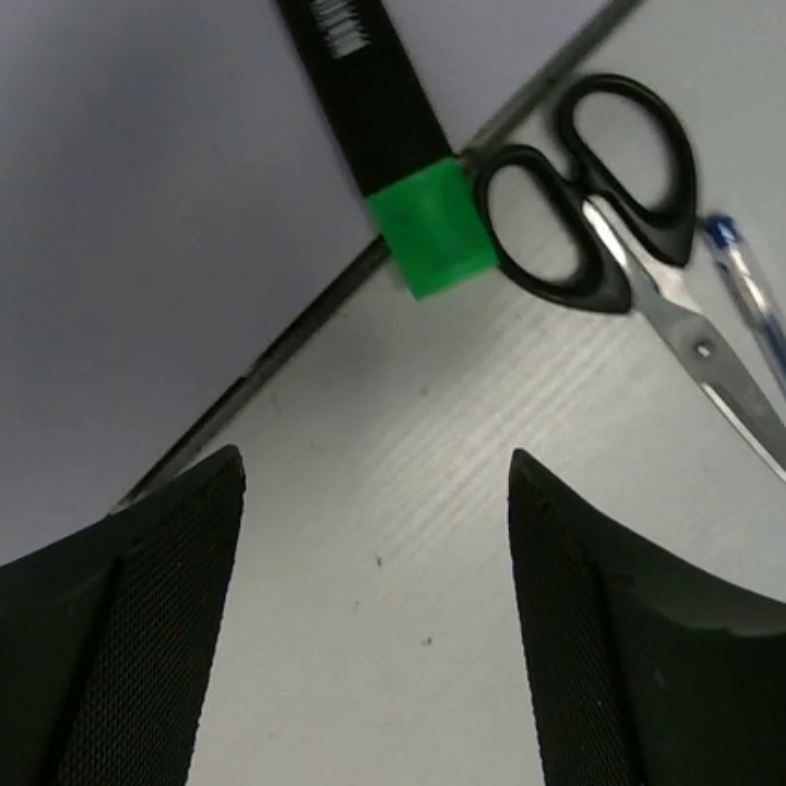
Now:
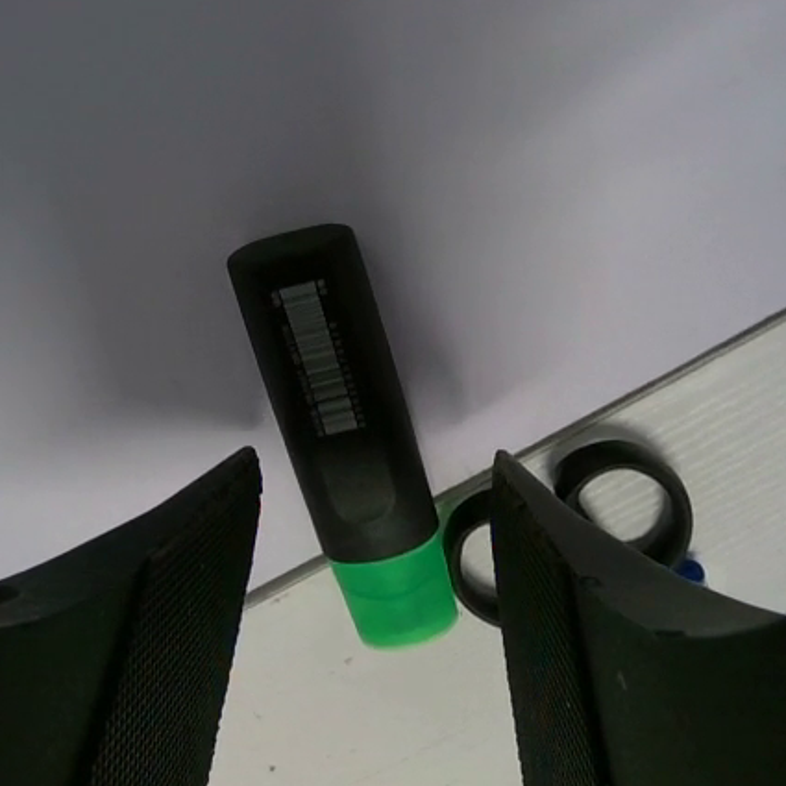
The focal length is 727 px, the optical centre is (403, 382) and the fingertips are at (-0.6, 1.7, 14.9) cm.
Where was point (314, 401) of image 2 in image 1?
[325, 27]
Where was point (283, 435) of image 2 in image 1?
[305, 63]
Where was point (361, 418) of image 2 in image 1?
[366, 37]
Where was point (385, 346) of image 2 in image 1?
[379, 4]
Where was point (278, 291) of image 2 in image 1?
out of view
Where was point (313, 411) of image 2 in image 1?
[326, 36]
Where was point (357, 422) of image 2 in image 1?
[363, 40]
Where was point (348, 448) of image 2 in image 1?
[359, 64]
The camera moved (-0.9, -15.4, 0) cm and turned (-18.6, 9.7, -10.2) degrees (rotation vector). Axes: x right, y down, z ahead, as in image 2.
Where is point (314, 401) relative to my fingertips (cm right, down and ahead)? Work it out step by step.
Same point in image 1: (325, 27)
Lens distortion: small
With the camera's turn undone = (325, 27) rotated by (18.6, -9.7, 10.2) degrees = (268, -379)
Disparity in y = -379 − 401 = -780 px
Pixels from centre = -379 − 382 = -761 px
Depth = (focal length × move down − pixels from centre × move ahead) ÷ disparity = (727 × (-15.4) − (-761) × 0) ÷ (-780) = (-11195.8 − 0) ÷ (-780) = -11195.8 ÷ (-780) = 14.4 cm
Right of the camera = (x − centre x) × depth ÷ focal length = (314 − 403) × 14.4 ÷ 727 = -1.8 cm
Down from the camera = (y − centre y) × depth ÷ focal length = (401 − 382) × 14.4 ÷ 727 = 0.4 cm
From the fingertips = (right, down, depth) − fingertips = (-1.8, 0.4, 14.4) − (-0.6, 1.7, 14.9) = (-1.2, -1.3, -0.5) cm
Is that point where the fingertips would close? maybe
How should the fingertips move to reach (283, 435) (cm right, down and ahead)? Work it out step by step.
Same point in image 1: (305, 63)
Lens distortion: small
With the camera's turn undone = (305, 63) rotated by (18.6, -9.7, 10.2) degrees = (235, -330)
Disparity in y = -330 − 435 = -765 px
Pixels from centre = -330 − 382 = -712 px
Depth = (focal length × move down − pixels from centre × move ahead) ÷ disparity = (727 × (-15.4) − (-712) × 0) ÷ (-765) = (-11195.8 − 0) ÷ (-765) = -11195.8 ÷ (-765) = 14.6 cm
Right of the camera = (x − centre x) × depth ÷ focal length = (283 − 403) × 14.6 ÷ 727 = -2.4 cm
Down from the camera = (y − centre y) × depth ÷ focal length = (435 − 382) × 14.6 ÷ 727 = 1.1 cm
From the fingertips = (right, down, depth) − fingertips = (-2.4, 1.1, 14.6) − (-0.6, 1.7, 14.9) = (-1.8, -0.6, -0.3) cm
Is that point where the fingertips would close? yes
